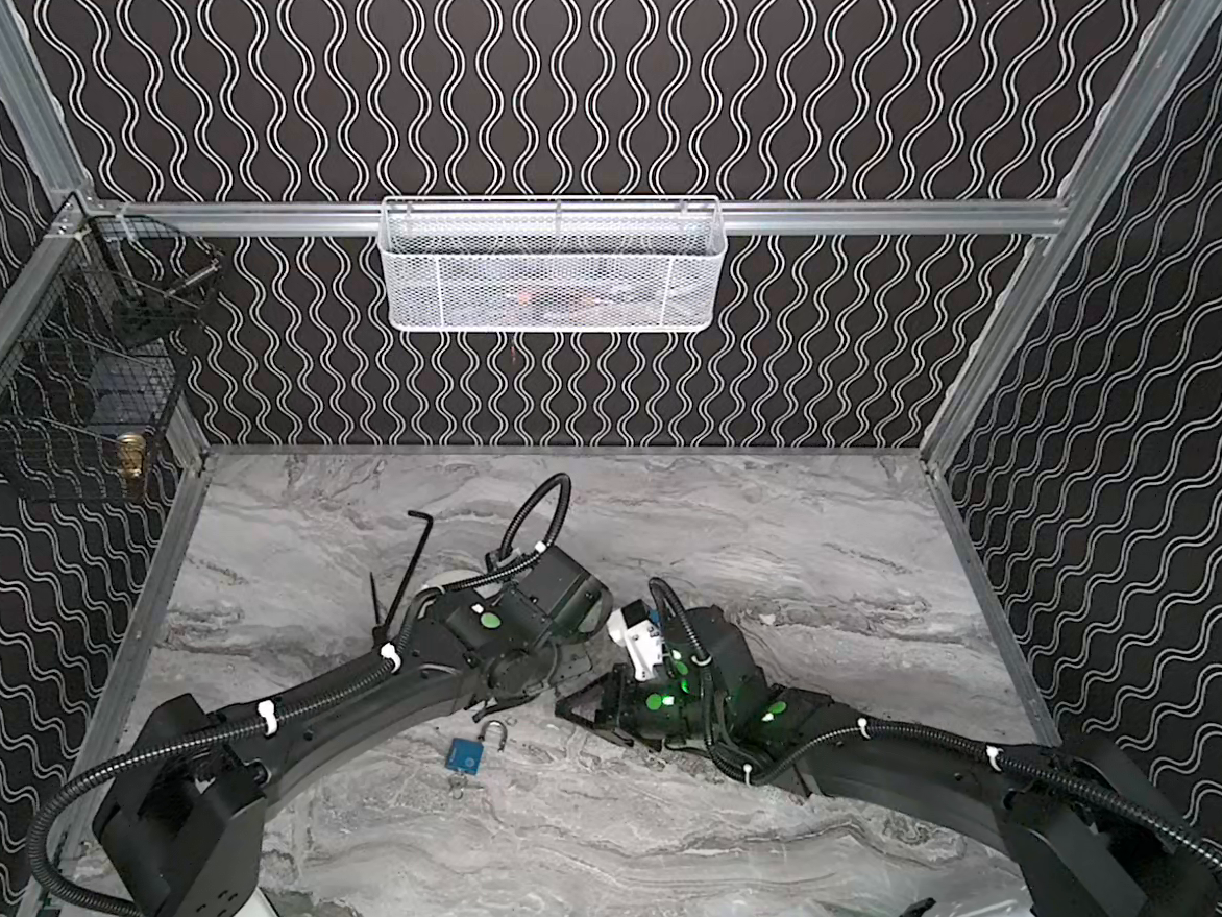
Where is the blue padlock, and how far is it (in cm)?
(463, 754), 90.8 cm
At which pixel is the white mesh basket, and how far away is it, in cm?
(646, 274), 95.9 cm
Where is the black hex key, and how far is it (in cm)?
(417, 552), 110.1 cm
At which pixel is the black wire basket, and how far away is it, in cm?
(86, 400), 93.1 cm
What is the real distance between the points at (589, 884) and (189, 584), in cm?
65.5
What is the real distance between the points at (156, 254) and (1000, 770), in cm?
106.3
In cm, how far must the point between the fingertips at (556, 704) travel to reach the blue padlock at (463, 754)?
15.4
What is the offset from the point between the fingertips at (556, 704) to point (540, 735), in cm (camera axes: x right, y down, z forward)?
-1.5, 6.0, 10.3
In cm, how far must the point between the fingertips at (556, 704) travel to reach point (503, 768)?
13.8
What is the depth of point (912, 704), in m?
0.96
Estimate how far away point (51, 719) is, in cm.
90.3
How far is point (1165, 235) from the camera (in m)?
0.82
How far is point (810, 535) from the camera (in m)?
1.12
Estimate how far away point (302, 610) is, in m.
1.04
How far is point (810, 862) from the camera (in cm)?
84.5
